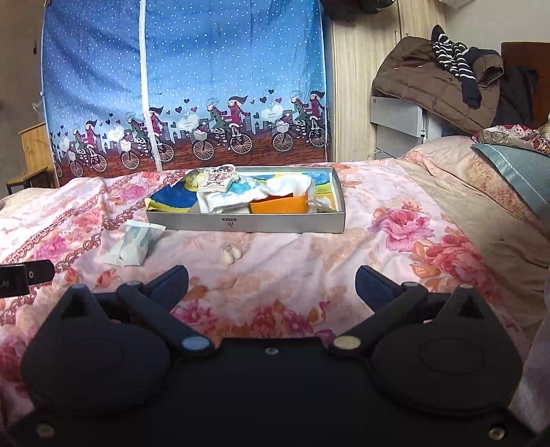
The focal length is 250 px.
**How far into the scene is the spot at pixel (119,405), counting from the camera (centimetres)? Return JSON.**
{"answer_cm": 3.2}

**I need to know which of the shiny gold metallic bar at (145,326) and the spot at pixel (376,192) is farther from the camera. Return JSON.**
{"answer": null}

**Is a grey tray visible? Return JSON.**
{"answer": true}

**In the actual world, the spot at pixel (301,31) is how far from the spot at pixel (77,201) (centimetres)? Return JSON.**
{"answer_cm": 109.0}

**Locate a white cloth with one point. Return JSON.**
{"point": [287, 186]}

